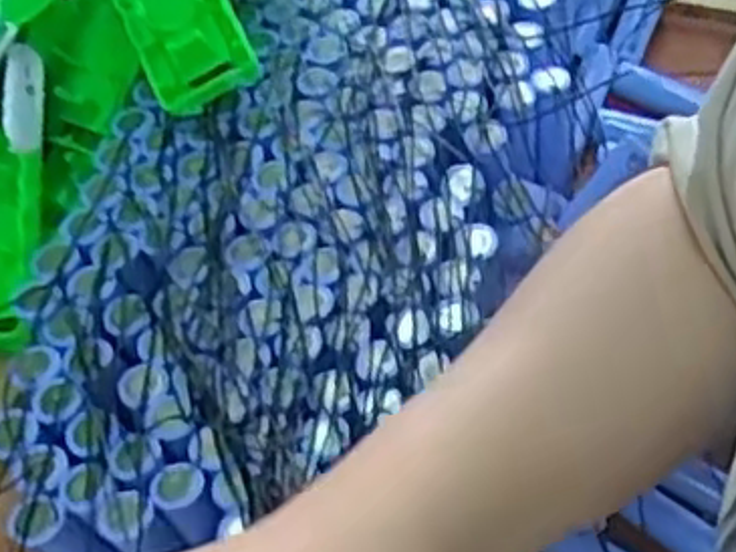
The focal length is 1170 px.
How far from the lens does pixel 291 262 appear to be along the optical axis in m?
0.477

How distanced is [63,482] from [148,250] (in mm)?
99

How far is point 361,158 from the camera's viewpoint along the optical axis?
49.9 centimetres

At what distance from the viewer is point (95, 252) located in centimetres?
49.1

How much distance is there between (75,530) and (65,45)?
232 millimetres

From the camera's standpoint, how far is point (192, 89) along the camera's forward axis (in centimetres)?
51.0

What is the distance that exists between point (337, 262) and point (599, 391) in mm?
146

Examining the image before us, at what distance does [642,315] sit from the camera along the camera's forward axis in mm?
372

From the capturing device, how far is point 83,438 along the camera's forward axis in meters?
0.442

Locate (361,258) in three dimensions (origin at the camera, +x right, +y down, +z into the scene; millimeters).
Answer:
(-1, -6, 472)

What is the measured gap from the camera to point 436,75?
20.53 inches

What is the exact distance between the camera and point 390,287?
46.3cm

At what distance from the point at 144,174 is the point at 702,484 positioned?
10.21 inches

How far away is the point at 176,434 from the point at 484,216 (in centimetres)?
14.5

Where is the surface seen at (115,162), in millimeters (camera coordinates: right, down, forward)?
(-98, -45, 516)

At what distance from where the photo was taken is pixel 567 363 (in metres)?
0.362

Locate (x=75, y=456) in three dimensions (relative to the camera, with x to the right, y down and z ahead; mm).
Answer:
(-97, 63, 438)

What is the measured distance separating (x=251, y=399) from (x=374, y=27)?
7.55 inches
